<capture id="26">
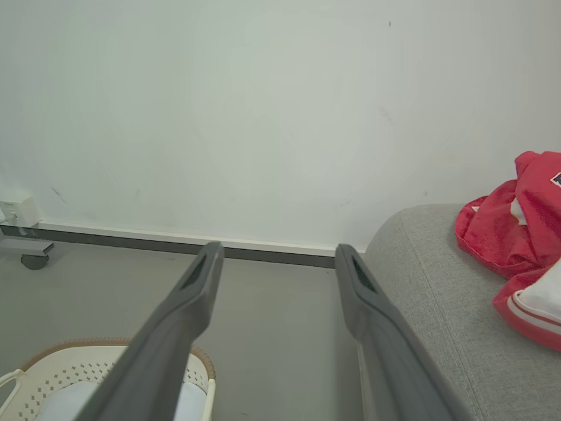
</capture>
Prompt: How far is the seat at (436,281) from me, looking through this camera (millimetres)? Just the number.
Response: 306

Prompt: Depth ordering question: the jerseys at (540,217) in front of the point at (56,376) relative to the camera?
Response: yes

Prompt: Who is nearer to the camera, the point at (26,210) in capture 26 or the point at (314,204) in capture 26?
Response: point at (314,204) in capture 26

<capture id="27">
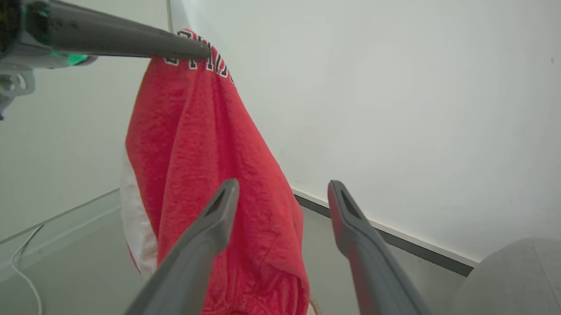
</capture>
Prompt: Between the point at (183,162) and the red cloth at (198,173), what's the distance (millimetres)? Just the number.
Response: 11

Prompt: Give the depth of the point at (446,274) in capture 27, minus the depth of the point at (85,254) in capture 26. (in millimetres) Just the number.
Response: -264

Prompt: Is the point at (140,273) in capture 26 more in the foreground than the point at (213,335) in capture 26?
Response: no

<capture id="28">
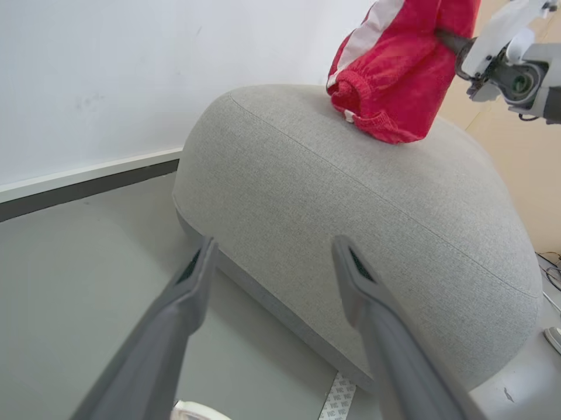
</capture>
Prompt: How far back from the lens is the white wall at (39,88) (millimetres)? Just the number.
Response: 400

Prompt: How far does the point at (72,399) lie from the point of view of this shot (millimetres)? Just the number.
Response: 316

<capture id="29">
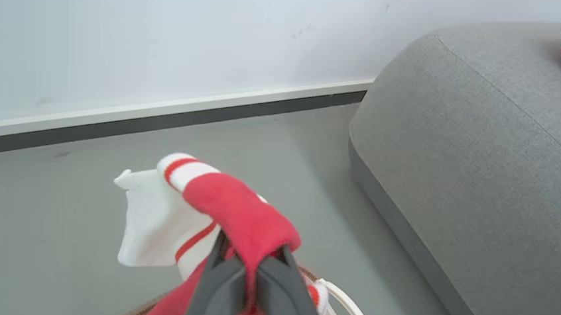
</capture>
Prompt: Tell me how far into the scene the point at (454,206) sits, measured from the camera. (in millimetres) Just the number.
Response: 463

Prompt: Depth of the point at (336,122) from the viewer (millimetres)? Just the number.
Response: 847

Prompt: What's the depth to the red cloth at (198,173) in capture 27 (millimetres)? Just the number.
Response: 148

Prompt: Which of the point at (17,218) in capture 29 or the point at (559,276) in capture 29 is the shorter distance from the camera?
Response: point at (559,276) in capture 29

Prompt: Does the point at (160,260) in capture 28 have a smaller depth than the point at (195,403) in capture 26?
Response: no

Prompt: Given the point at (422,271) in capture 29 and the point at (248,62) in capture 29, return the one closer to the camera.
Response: point at (422,271) in capture 29

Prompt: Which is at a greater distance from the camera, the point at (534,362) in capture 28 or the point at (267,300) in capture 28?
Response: point at (534,362) in capture 28

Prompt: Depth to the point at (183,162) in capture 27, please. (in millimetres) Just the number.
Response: 145

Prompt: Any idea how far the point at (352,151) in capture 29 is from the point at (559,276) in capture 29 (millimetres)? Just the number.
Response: 350

